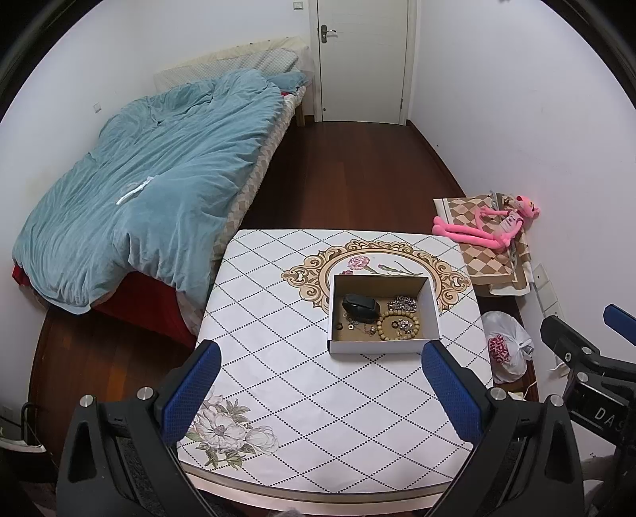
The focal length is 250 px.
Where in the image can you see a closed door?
[362, 60]

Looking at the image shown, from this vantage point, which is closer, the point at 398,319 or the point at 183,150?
the point at 398,319

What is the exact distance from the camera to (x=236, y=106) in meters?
0.949

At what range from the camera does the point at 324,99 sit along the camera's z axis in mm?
1928

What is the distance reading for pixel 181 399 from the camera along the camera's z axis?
7.0 centimetres

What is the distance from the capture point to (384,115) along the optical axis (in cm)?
203.0

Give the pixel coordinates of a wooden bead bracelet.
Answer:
(400, 325)

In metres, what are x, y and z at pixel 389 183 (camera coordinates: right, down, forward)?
(0.450, -0.561, 1.461)

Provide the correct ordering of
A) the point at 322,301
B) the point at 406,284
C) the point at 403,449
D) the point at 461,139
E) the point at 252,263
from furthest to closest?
the point at 461,139
the point at 252,263
the point at 322,301
the point at 406,284
the point at 403,449

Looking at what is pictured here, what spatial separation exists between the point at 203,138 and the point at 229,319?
64.8 cm

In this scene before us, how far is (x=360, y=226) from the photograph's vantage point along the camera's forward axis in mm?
1226

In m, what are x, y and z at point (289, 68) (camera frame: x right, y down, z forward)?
(-0.252, -1.701, 1.525)

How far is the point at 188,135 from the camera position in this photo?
0.781 meters

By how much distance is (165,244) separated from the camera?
41.5cm

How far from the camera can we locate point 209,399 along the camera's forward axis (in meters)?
0.354

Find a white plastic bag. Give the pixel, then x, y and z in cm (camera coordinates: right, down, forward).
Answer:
[507, 346], at (63.6, 25.8, 61.5)

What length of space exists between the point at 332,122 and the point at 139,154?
6.264 ft

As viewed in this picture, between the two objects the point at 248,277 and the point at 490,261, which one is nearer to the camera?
the point at 248,277

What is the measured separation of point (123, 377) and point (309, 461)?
1019mm

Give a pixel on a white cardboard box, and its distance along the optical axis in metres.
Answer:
(382, 346), 0.358 metres

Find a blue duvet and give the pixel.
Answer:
(151, 175)

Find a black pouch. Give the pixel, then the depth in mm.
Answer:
(360, 307), 403 mm

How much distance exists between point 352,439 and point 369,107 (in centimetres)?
252.8
